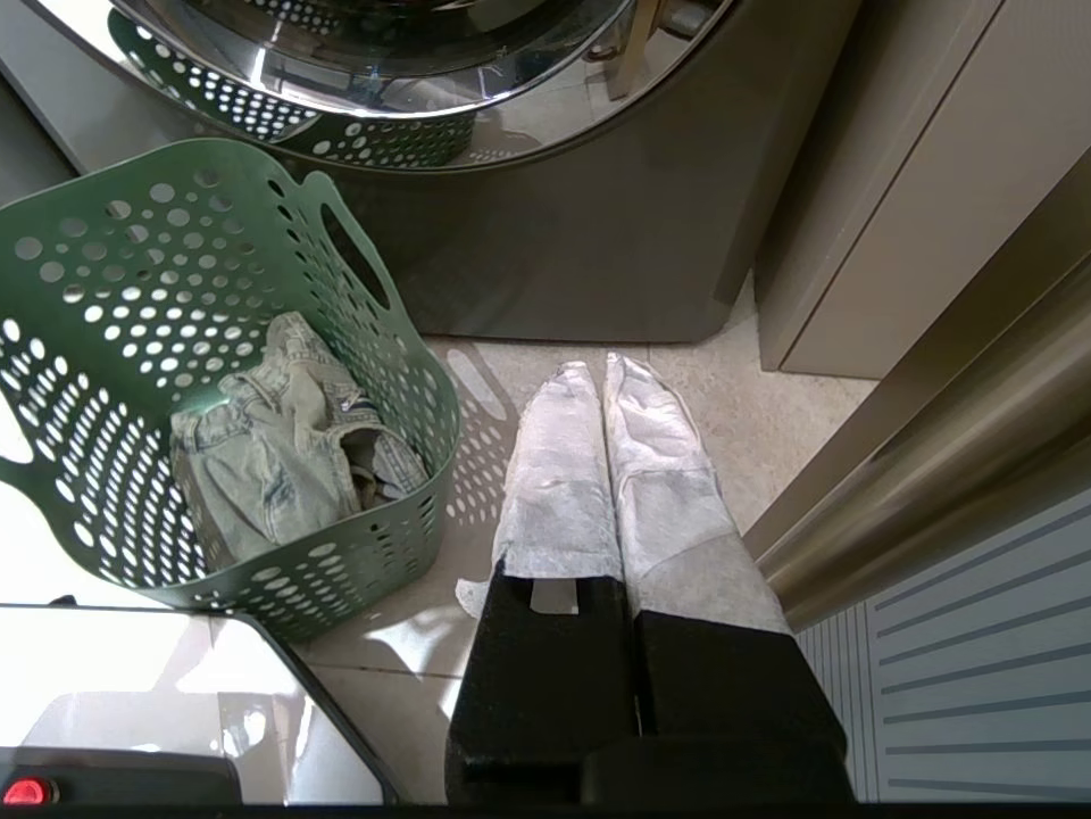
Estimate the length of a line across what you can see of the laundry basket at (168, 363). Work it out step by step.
Actual size ≈ 43.9 cm
Opposite edges: (66, 184), (320, 630)
Apparent size = √((320 − 66)² + (630 − 184)²) = 513 px
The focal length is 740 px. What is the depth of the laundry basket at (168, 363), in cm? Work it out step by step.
Distance from the camera = focal length × actual size / apparent size = 740 × 43.9 / 513 = 63.3 cm
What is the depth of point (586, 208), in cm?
64.7
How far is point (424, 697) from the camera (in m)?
0.719
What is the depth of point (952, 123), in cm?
52.5
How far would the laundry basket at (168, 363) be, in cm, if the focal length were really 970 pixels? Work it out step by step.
Distance from the camera = focal length × actual size / apparent size = 970 × 43.9 / 513 = 83.0 cm
